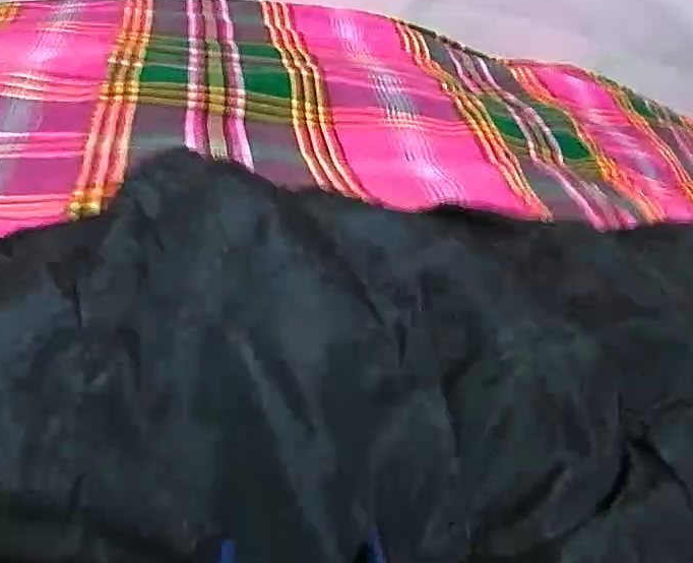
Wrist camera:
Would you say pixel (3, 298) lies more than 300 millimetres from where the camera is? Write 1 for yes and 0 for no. 0
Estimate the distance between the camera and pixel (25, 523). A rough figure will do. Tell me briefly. The camera is separated from pixel (25, 523) by 103 millimetres.
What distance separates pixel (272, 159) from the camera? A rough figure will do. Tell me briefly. Pixel (272, 159) is at a depth of 372 millimetres.
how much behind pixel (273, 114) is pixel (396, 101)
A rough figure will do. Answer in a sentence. The depth offset of pixel (396, 101) relative to pixel (273, 114) is 64 millimetres.
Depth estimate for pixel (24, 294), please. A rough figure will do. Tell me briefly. The distance between the lens and pixel (24, 294) is 135 millimetres.
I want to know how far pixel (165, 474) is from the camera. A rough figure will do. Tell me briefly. The z-distance from the camera to pixel (165, 474) is 119 millimetres.
